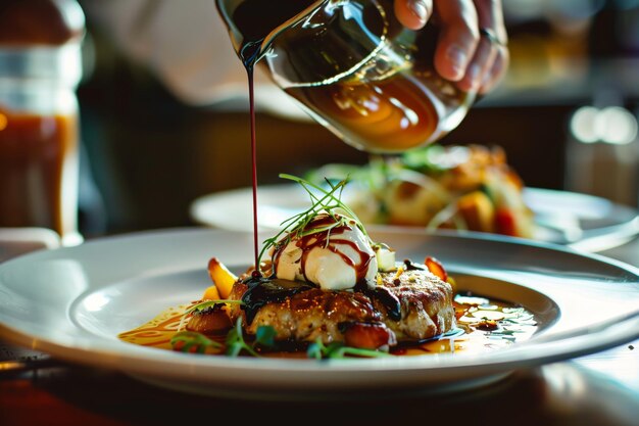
Guess the length of the seared meat fillet at x=358, y=306.
(a) 3in
(b) 7in
Answer:
a
From end to end, how long is the orange sauce pool at x=467, y=337?
(a) 5in
(b) 7in
(c) 3in
Answer:
b
Can u tell how long the green sprout at x=311, y=213 is
(a) 1in
(b) 2in
Answer:
b
Which is closest to the camera between the seared meat fillet at x=358, y=306 and the green sprout at x=311, y=213?
(a) the seared meat fillet
(b) the green sprout
Answer:
a
Estimate the distance between the camera and the white cream dollop at x=329, y=258.
(a) 53in
(b) 31in
(c) 18in
(d) 10in
Answer:
c
is the green sprout at x=311, y=213 thinner than 0.6in across
(a) No
(b) Yes
Answer:
a
